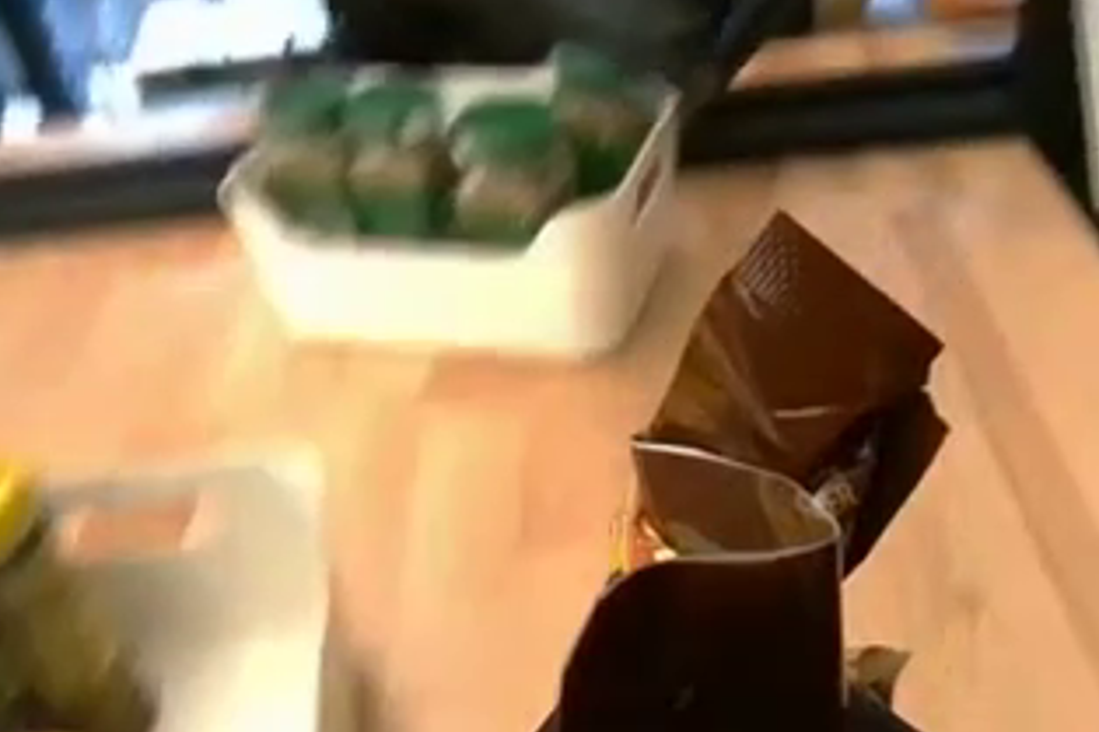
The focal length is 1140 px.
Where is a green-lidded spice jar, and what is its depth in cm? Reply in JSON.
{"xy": [509, 145], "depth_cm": 48.4}
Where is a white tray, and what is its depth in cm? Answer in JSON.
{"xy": [439, 295], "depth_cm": 51.9}
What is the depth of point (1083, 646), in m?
0.375
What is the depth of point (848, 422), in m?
0.092
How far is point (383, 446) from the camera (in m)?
0.498
